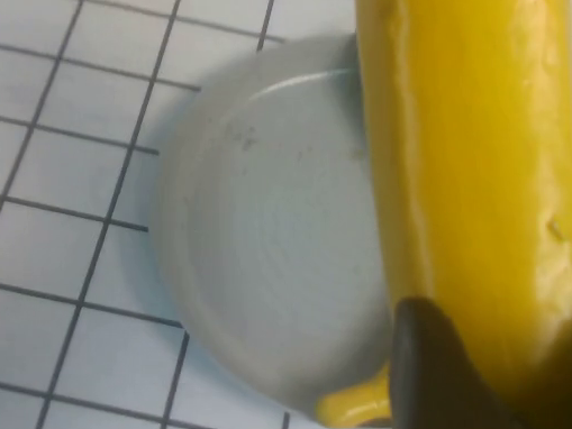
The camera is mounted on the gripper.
Operator: If you measured straight from point (163, 315) to point (368, 407) with a ruler, what would you get? [millimetres] Just the number.
Robot: 96
Operator: What's the distance to point (310, 172) from the camera position? [millimetres] Just the number.
Robot: 329
Operator: camera to point (163, 315) distance pls
[millimetres] Just the number.
Robot: 297
Operator: Point (176, 92) vs point (103, 370): is the first one nearer the camera?
Robot: no
Operator: Would you say point (219, 228) lies more than 690 millimetres from where the camera is?
Robot: no
Operator: Range to point (71, 292)? [millimetres] Just the number.
Robot: 298
Operator: So how far away from us is point (368, 407) in this picture? [millimetres] Just the number.
Robot: 275
